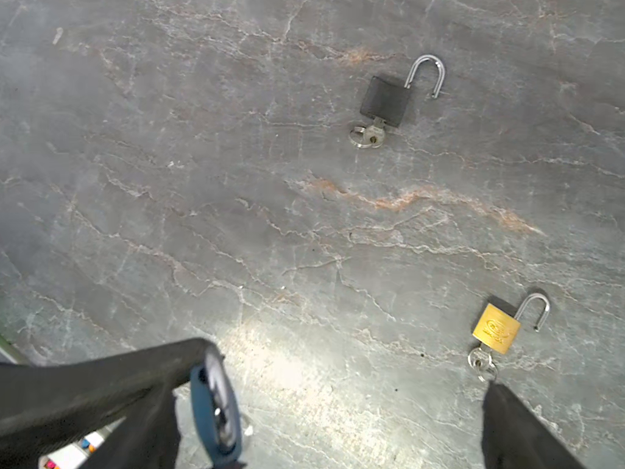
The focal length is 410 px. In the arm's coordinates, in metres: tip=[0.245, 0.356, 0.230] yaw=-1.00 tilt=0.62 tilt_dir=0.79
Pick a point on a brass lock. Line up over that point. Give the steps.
Brass lock: pixel (497, 326)
Going straight down, the gripper lands at: (369, 289)
Gap right in the image ≈ 0.089 m
Gap up in the image ≈ -0.021 m
Image right, in the arm's axes = (cos(yaw), sin(yaw)) = (cos(-1.00), sin(-1.00)) = (0.540, -0.841)
Image up, in the arm's axes = (-sin(yaw), cos(yaw)) = (0.841, 0.540)
Move = gap right * image right + gap up * image up = 0.089 * (0.540, -0.841) + (-0.021) * (0.841, 0.540) = (0.030, -0.086) m
New position = tip + move = (0.245, 0.356) + (0.030, -0.086) = (0.275, 0.270) m
Distance to move = sqrt(0.030^2 + (-0.086)^2) = 0.091 m
Lined up to begin with (within 0.02 m)? 0.091 >= 0.02, so no
